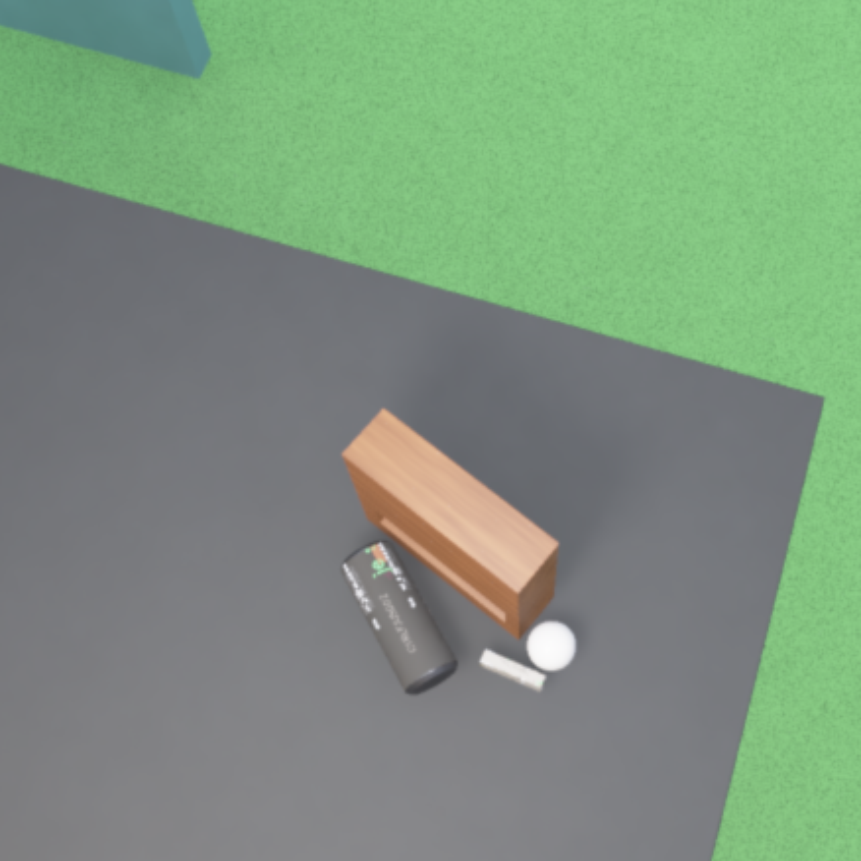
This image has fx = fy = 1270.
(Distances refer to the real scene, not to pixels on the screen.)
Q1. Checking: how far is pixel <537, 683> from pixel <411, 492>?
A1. about 225 mm

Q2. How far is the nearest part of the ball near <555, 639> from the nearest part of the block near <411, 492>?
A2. about 7 mm

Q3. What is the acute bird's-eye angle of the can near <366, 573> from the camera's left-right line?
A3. about 62 degrees

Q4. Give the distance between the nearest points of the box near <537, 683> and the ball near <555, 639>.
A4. about 6 mm

